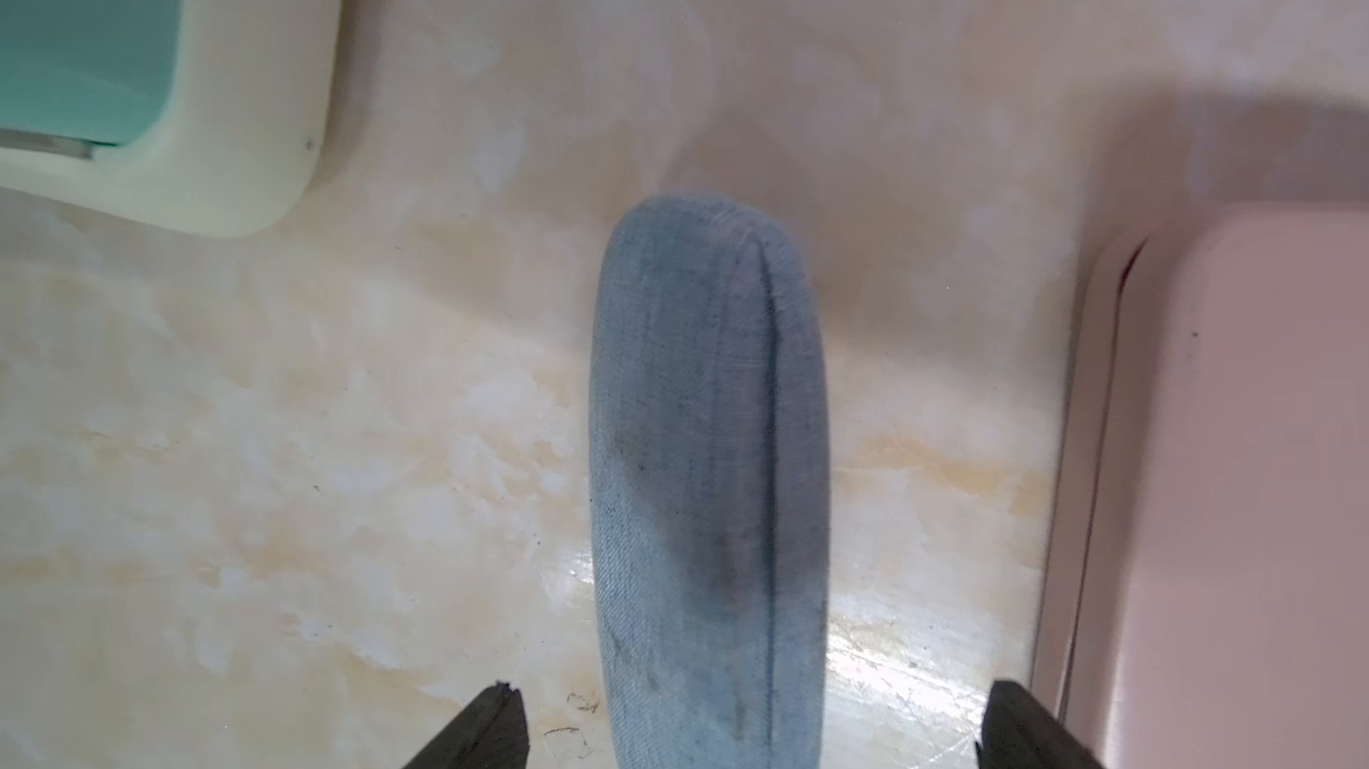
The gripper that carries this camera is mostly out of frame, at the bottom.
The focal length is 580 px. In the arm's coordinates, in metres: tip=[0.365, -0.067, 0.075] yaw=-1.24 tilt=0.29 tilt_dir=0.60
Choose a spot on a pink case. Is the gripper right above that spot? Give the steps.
Pink case: pixel (1306, 343)
Spot straight below the gripper: (757, 556)
Gap right in the image ~ 0.100 m
Gap up in the image ~ 0.058 m
Image right, in the arm's axes = (cos(yaw), sin(yaw)) = (cos(-1.24), sin(-1.24)) = (0.325, -0.946)
Image up, in the arm's axes = (-sin(yaw), cos(yaw)) = (0.946, 0.325)
Move = gap right * image right + gap up * image up = 0.100 * (0.325, -0.946) + 0.058 * (0.946, 0.325) = (0.087, -0.076) m
New position = tip + move = (0.365, -0.067) + (0.087, -0.076) = (0.452, -0.143) m
Distance to move = sqrt(0.087**2 + (-0.076)**2) = 0.116 m
Lined up (within 0.02 m)? 0.116 >= 0.02, so no
